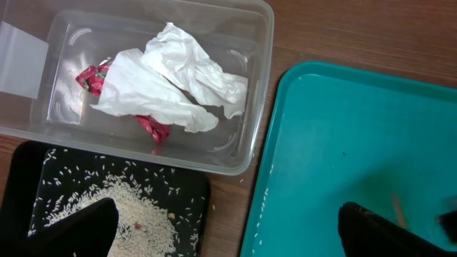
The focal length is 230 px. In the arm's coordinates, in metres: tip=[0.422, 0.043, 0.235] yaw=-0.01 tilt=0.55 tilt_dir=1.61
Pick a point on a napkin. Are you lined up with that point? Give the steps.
Napkin: at (171, 78)
Spot straight below the gripper: (232, 175)
Gap right in the picture: about -0.084 m
Gap up in the picture: about 0.119 m
Picture right, in the arm's axes = (cos(yaw), sin(yaw)) = (cos(-0.01), sin(-0.01)) = (1.000, -0.010)
Picture up, in the arm's axes = (-sin(yaw), cos(yaw)) = (0.010, 1.000)
Move = gap right * picture right + gap up * picture up = -0.084 * (1.000, -0.010) + 0.119 * (0.010, 1.000) = (-0.083, 0.120) m
Target = tip + move = (0.422, 0.043) + (-0.083, 0.120) = (0.339, 0.163) m
Length of the move = sqrt((-0.083)^2 + 0.120^2) = 0.146 m
Lined up (within 0.02 m)? 0.146 >= 0.02, so no
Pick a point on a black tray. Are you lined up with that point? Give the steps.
Black tray: at (29, 164)
Spot straight below the gripper: (232, 175)
Gap right in the picture: about -0.298 m
Gap up in the picture: about 0.000 m
Picture right, in the arm's axes = (cos(yaw), sin(yaw)) = (cos(-0.01), sin(-0.01)) = (1.000, -0.010)
Picture up, in the arm's axes = (-sin(yaw), cos(yaw)) = (0.010, 1.000)
Move = gap right * picture right + gap up * picture up = -0.298 * (1.000, -0.010) + 0.000 * (0.010, 1.000) = (-0.298, 0.003) m
Target = tip + move = (0.422, 0.043) + (-0.298, 0.003) = (0.124, 0.046) m
Length of the move = sqrt((-0.298)^2 + 0.003^2) = 0.298 m
Lined up (within 0.02 m)? 0.298 >= 0.02, so no
